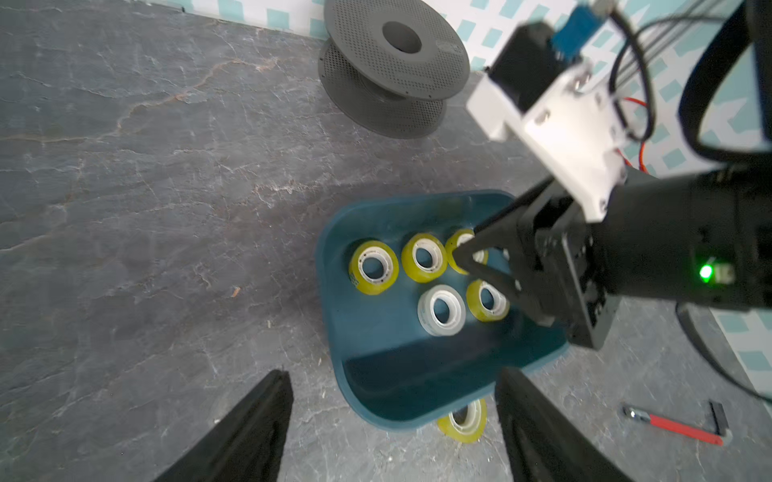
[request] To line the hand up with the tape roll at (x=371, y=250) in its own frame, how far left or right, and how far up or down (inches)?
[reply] 0.7 left and 2.0 down
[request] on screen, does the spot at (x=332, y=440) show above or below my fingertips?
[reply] below
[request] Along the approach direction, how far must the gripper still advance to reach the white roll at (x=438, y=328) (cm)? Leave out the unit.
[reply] 13.4
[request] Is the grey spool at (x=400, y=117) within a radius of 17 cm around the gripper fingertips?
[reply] no
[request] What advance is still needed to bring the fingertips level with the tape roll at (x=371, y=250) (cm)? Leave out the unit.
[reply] 17.7
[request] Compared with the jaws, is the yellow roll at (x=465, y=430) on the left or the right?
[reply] right
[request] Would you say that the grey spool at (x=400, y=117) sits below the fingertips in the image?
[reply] no
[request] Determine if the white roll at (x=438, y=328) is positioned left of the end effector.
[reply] no
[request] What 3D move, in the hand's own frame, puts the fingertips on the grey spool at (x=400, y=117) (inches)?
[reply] 0.6 right, 2.0 up and 13.7 forward
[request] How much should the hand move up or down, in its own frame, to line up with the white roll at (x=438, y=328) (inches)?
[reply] 4.3 down
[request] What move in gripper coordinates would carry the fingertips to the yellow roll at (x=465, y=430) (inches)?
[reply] 2.7 right, 6.7 down and 3.1 forward
